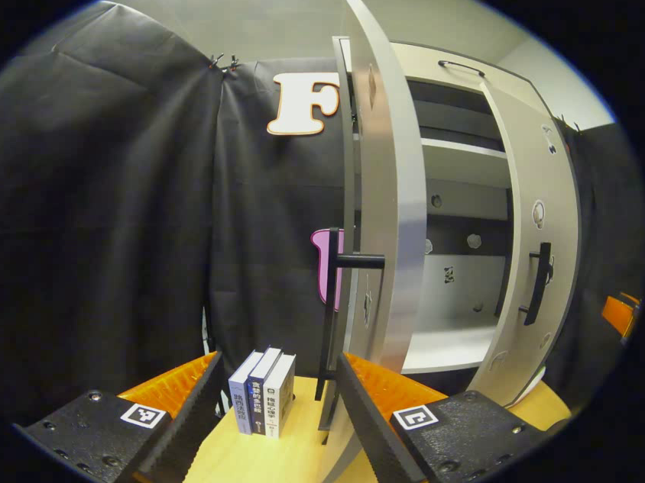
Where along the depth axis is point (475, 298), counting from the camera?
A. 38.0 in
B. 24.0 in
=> B
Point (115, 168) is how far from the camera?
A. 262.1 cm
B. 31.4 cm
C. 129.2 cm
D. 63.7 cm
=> B
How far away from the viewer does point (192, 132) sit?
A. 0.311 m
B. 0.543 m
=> B
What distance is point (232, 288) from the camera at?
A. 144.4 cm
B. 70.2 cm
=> B
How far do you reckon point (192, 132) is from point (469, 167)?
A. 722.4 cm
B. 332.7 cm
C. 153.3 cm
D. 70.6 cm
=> D
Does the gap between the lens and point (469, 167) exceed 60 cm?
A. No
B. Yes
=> A
